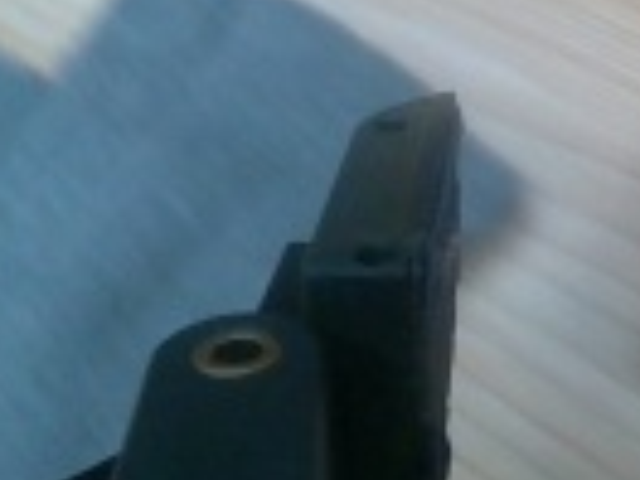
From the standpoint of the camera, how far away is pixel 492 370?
17.8 cm

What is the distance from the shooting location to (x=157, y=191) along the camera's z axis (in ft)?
0.618

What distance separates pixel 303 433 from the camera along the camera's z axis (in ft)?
0.208

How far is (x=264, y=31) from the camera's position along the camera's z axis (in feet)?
0.670

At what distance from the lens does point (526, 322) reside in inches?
7.10

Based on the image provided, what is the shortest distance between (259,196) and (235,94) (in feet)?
0.076

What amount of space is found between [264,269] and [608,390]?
60mm

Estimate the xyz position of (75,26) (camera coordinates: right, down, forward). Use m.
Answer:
(-0.049, -0.044, 0.223)

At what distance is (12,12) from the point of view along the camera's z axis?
0.227 m

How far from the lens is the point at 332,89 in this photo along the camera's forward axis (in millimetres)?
195

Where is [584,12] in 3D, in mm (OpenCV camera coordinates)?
(53, -46, 205)

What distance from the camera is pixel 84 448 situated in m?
0.168

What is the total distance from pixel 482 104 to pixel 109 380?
83 mm

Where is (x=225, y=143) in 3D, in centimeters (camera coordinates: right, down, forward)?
(-1.6, -1.8, 19.2)

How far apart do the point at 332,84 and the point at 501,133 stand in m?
0.033

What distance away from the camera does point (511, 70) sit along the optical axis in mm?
202
